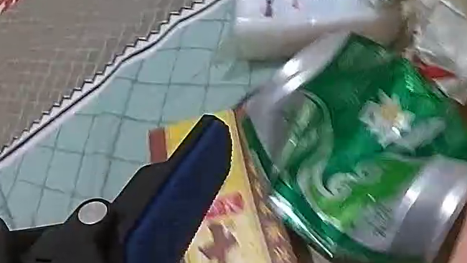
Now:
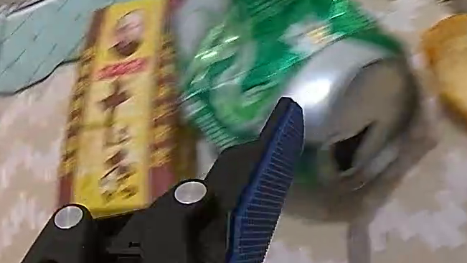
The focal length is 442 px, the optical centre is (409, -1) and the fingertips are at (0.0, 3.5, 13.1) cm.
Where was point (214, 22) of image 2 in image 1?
[294, 128]
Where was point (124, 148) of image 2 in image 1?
out of view
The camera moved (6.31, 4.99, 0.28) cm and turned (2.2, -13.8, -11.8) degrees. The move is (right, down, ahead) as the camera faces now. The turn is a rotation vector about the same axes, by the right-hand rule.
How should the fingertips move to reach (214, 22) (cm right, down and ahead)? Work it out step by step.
In image 1: (294, 128)
Lens distortion: large, but it mostly cancels out here
Without the rotation = (294, 128) rotated by (-2.2, 13.8, 11.8) degrees = (377, 126)
Shift in x = 377 − 214 = 163 px
Pixels from centre = 377 − 409 = -32 px
Depth = (focal length × move right − pixels from centre × move ahead) ÷ shift = (442 × 6.31 − (-32) × 0.28) ÷ 163 = (2789.02 − (-8.96)) ÷ 163 = 2797.98 ÷ 163 = 17.2 cm
Right of the camera ≈ -8.1 cm
Down from the camera ≈ 1.0 cm
Offset = (right, down, depth) − fingertips = (-8.1, 1.0, 17.2) − (0.0, 3.5, 13.1) = (-8.1, -2.5, 4.1) cm
Between the fingers? no
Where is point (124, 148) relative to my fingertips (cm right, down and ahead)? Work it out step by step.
In image 1: out of view, so can't triangulate
Depth ≈ 14.5 cm
Right of the camera ≈ -11.6 cm
Down from the camera ≈ 6.0 cm
Offset = (right, down, depth) − fingertips = (-11.6, 6.0, 14.5) − (0.0, 3.5, 13.1) = (-11.6, 2.5, 1.4) cm
Between the fingers? no
